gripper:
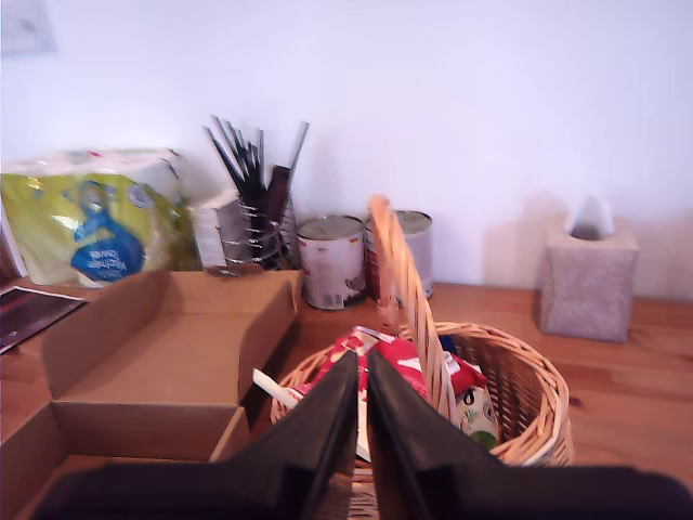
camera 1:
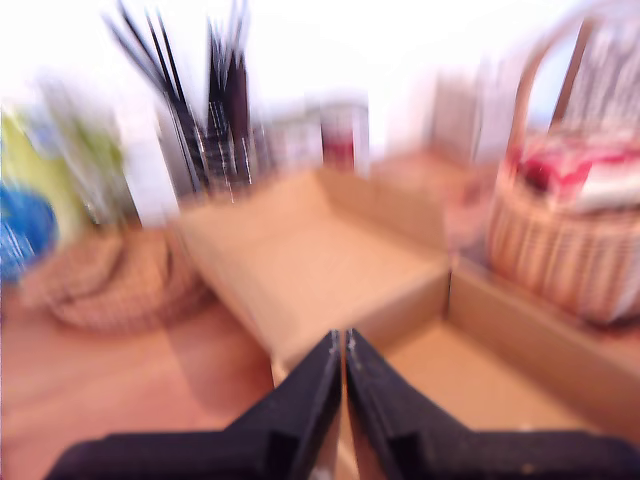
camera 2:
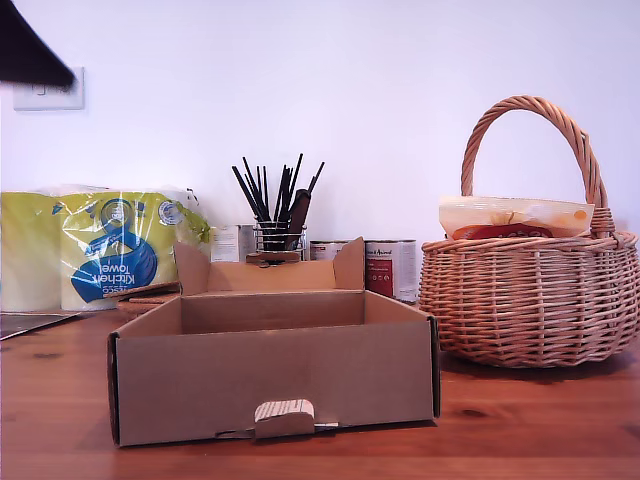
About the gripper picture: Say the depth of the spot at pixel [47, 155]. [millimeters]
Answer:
886 mm
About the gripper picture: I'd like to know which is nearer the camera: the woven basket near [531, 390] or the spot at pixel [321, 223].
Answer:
the woven basket near [531, 390]
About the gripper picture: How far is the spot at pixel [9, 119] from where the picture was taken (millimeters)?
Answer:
897 mm
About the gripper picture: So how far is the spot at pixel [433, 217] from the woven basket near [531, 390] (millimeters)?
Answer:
393 mm
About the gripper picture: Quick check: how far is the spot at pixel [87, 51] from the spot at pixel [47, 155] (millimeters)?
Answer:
213 mm
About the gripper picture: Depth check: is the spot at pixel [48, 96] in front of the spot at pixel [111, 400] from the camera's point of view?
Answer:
nope
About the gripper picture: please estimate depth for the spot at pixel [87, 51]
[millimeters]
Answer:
791 mm
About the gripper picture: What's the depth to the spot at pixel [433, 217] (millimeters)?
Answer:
747 mm
